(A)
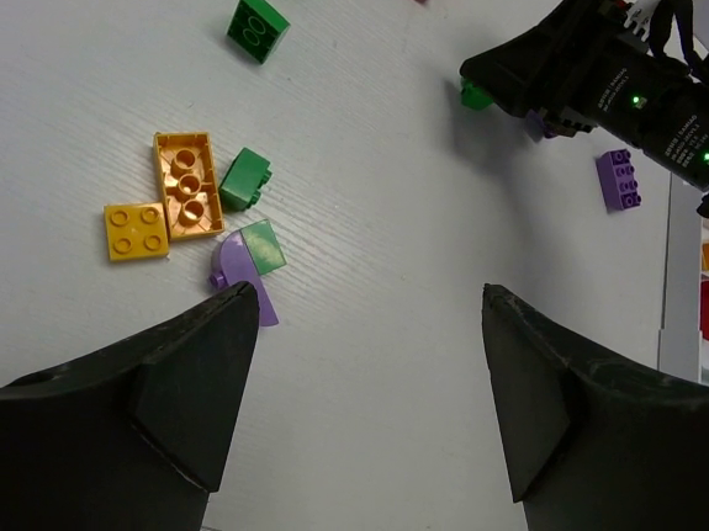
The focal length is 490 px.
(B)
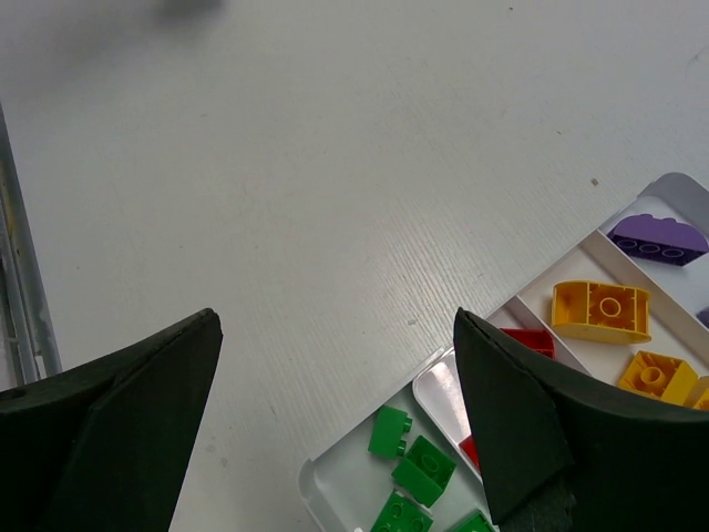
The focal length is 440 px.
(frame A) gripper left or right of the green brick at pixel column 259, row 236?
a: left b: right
b
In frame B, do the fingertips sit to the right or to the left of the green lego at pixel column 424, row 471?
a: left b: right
a
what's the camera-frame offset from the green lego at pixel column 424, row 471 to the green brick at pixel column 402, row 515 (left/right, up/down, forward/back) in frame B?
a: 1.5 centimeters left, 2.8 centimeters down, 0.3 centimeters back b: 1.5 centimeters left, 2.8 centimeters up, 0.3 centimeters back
a
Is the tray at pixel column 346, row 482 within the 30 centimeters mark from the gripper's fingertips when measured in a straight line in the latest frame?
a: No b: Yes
b
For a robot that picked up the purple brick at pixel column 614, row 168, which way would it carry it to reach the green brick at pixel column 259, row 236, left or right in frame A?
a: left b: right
a
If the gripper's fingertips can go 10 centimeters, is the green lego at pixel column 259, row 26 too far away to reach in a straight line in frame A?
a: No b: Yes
b
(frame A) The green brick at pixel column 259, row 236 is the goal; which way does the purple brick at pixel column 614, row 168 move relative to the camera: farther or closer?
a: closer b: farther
a
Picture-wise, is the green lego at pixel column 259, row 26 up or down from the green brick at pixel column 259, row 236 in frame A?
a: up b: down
a
